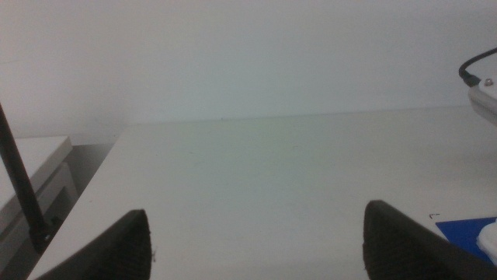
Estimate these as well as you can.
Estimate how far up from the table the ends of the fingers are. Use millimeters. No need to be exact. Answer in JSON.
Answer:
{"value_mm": 174}
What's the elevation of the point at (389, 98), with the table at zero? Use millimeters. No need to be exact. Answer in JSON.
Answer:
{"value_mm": 27}
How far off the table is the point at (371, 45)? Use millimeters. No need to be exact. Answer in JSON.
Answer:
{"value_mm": 123}
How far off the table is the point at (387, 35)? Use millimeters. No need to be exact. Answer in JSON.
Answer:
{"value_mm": 138}
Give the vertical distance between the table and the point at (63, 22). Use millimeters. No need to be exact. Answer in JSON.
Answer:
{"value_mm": 190}
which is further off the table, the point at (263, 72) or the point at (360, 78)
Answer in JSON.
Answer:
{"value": "point at (263, 72)"}
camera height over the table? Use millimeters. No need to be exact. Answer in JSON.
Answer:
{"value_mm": 253}
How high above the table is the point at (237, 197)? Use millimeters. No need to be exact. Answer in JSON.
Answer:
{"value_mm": 0}
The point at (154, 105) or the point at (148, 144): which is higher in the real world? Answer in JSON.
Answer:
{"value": "point at (154, 105)"}
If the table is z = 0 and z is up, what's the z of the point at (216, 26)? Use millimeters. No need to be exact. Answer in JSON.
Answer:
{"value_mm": 171}
